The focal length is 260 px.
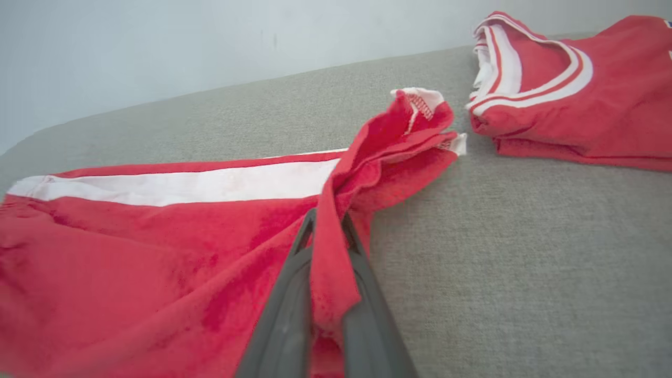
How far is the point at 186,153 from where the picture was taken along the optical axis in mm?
255

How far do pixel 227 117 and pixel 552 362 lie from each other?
33.0 centimetres

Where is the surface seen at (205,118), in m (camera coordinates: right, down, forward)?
(-0.151, -0.106, 0.298)

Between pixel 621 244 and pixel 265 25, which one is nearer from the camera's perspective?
pixel 621 244

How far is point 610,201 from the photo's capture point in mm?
144

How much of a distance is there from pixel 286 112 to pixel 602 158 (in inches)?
10.13

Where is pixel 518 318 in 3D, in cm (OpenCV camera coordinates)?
(8.8, 5.2, 12.1)

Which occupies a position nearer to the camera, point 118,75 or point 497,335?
point 497,335

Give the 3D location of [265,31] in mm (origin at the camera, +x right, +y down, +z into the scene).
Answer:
(-121, -310, 441)

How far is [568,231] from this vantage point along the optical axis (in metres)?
0.14

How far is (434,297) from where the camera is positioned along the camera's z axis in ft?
0.44

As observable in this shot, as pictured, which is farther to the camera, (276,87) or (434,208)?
(276,87)

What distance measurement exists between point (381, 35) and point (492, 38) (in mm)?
257

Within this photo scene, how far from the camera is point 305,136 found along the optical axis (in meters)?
0.23

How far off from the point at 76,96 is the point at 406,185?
0.81 metres

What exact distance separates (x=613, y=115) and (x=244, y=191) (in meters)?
0.25

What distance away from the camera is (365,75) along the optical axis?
0.29 m

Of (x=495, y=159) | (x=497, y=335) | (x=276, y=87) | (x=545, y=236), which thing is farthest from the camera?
(x=276, y=87)

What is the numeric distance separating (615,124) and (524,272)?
109mm

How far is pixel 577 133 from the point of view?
0.483 feet

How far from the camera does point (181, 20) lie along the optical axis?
0.44 meters

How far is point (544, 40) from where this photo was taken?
7.84 inches

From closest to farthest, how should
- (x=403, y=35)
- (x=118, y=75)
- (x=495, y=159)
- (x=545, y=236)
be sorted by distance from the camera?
1. (x=545, y=236)
2. (x=495, y=159)
3. (x=403, y=35)
4. (x=118, y=75)
